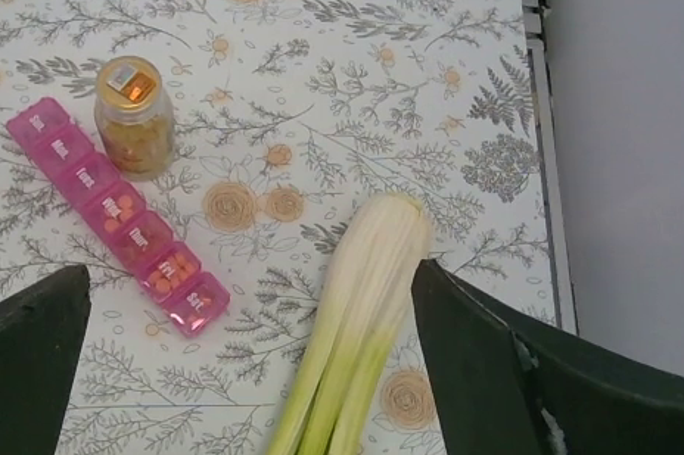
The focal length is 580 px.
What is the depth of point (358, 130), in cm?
45.6
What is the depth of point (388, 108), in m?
0.466
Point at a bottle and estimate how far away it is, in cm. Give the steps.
Pixel: (133, 114)
Edge pixels: (99, 129), (171, 106)
Size in the image = sqrt((171 - 99)**2 + (129 - 106)**2) = 76 px
Real size ~ 4.7 cm
Depth = focal length * real size / size in the image = 580 * 4.7 / 76 = 35.9 cm
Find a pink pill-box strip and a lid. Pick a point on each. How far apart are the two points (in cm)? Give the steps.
Pink pill-box strip: at (114, 209), depth ~ 39.0 cm
Lid: at (127, 81), depth ~ 34.2 cm
Difference across the image ~ 7.9 cm
Depth difference = 39.0 - 34.2 = 4.8 cm
Straight-line distance = sqrt(difference across the image**2 + depth difference**2) = sqrt(7.9**2 + 4.8**2) = 9.2 cm
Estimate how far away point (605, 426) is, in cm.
6.9
